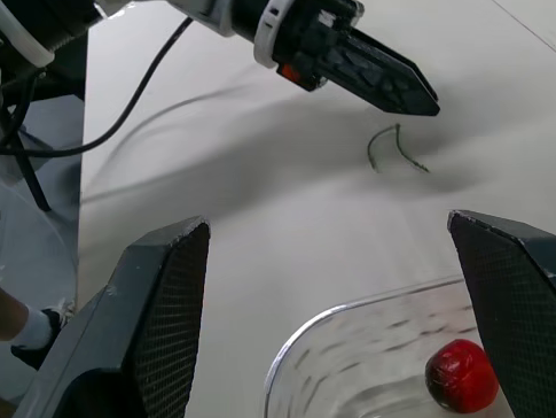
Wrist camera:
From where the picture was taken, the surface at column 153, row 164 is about 36.8 cm away.
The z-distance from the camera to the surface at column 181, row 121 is 39.3 cm.
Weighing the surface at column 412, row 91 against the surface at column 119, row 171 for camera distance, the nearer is the surface at column 412, row 91.
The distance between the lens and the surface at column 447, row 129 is 31.8 cm.
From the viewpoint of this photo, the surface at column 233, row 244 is 30.1 cm away.
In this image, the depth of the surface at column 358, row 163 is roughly 31.7 cm.
